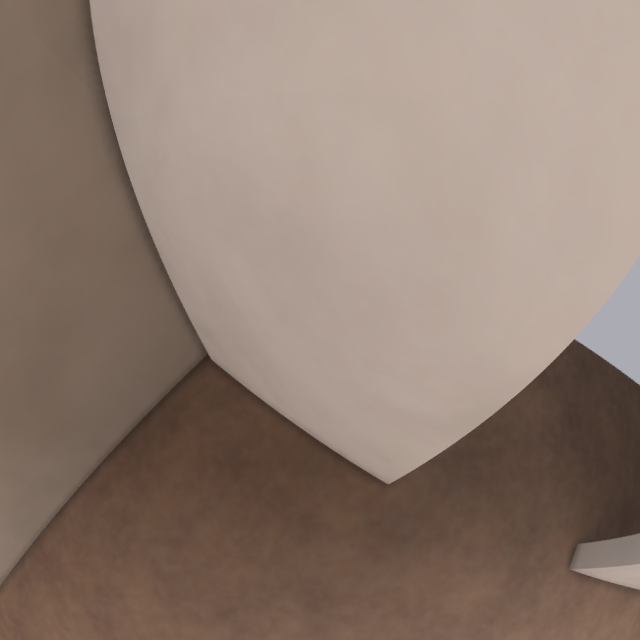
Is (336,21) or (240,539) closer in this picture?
(336,21)

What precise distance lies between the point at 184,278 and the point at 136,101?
0.412 metres

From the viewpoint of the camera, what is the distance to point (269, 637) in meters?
0.451

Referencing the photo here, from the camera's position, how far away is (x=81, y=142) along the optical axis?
1.186ft

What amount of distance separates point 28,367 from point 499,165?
0.881 meters

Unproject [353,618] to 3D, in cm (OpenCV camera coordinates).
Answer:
(9.1, 81.5, 49.7)

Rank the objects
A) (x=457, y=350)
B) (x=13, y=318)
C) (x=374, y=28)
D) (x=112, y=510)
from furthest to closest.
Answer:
(x=112, y=510), (x=13, y=318), (x=457, y=350), (x=374, y=28)

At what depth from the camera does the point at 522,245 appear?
16.3 cm

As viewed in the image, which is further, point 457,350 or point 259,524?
point 259,524

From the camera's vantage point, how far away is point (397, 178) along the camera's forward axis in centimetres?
19.3

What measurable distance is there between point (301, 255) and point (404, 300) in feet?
0.410

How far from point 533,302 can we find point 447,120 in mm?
145

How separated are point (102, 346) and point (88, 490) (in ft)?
1.888

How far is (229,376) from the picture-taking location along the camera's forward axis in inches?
39.06

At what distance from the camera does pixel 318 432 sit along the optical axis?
785 millimetres

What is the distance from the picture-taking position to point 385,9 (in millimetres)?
103

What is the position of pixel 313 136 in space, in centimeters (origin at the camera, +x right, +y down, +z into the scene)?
(-0.5, -15.0, 20.7)

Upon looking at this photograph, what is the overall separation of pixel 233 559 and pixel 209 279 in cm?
76.0

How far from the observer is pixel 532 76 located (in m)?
0.089

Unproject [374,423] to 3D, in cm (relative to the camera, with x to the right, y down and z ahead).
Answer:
(10.0, 18.9, 50.7)

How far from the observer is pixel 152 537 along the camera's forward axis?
61.7 centimetres

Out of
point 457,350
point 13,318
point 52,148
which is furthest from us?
point 13,318

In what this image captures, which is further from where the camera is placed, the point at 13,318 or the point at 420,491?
the point at 420,491
